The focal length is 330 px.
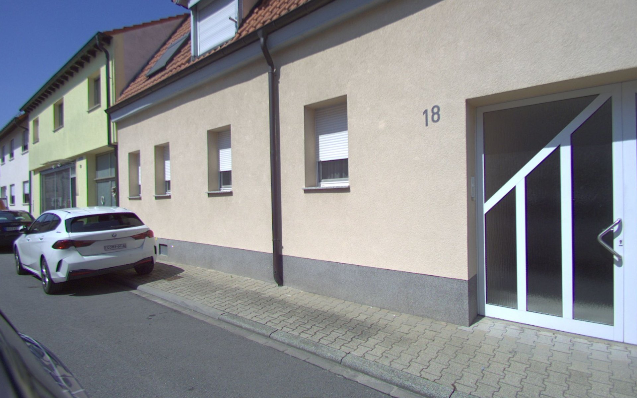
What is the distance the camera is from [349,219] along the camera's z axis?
4623mm

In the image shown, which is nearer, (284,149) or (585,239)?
(585,239)

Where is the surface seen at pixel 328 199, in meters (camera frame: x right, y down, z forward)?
(0.21, 0.03, 4.87)

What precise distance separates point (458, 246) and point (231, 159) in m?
4.33

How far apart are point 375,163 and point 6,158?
29758mm

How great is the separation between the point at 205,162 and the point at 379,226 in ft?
13.9

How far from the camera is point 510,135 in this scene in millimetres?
3682

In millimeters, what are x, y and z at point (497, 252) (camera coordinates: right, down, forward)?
(2048, 594, 3692)

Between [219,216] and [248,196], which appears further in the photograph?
[219,216]

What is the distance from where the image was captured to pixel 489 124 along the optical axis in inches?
150

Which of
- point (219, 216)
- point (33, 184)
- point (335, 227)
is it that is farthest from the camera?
point (33, 184)

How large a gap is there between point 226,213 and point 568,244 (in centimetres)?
532

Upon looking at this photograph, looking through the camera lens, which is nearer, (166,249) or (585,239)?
(585,239)

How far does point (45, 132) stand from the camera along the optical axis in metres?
15.8

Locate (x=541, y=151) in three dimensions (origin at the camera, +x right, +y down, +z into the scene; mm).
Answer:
(2448, -483, 3546)

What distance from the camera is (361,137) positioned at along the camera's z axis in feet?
14.7

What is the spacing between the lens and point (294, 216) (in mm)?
5309

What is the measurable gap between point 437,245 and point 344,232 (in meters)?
1.32

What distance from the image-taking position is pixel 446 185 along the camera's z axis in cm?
378

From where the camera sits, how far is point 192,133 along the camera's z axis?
7280 millimetres

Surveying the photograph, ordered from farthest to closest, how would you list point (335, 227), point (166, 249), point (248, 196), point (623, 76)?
point (166, 249)
point (248, 196)
point (335, 227)
point (623, 76)

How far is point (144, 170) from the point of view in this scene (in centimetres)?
892

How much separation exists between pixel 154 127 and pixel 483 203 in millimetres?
7857
